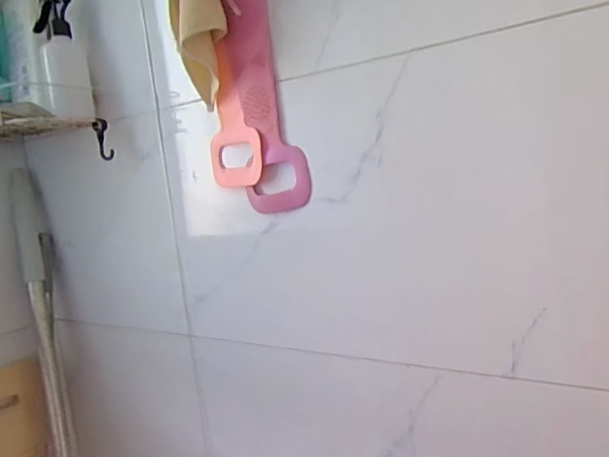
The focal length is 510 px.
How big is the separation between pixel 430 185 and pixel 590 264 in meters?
0.149

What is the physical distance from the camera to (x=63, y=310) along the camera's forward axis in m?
0.860

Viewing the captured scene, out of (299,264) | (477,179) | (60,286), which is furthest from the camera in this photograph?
(60,286)

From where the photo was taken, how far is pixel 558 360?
429 mm

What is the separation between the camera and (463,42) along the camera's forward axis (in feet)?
1.374

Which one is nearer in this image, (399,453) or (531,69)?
(531,69)

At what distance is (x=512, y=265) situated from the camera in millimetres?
438

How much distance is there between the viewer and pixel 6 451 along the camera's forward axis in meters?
0.847

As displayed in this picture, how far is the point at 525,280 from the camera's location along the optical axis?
0.432m

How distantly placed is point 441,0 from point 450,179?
0.159 metres

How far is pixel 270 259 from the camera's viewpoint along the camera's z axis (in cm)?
59.9

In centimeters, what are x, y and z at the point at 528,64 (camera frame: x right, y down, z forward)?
(17.8, -13.0, 39.5)

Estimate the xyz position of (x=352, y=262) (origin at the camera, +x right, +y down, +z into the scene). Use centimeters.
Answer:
(5.2, 3.6, 54.8)

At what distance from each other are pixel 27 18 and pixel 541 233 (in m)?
0.675

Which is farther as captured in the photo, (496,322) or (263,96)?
(263,96)

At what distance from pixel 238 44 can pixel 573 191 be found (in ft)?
1.169

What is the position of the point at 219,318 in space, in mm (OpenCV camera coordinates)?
(-114, 120, 694)

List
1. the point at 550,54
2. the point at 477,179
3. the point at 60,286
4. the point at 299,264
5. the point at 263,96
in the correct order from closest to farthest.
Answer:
the point at 550,54, the point at 477,179, the point at 263,96, the point at 299,264, the point at 60,286

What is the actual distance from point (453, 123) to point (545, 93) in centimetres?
7.8

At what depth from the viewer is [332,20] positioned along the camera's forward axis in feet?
1.579

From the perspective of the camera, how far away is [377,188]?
50.0cm

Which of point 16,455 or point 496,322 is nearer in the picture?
point 496,322

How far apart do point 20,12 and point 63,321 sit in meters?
0.481
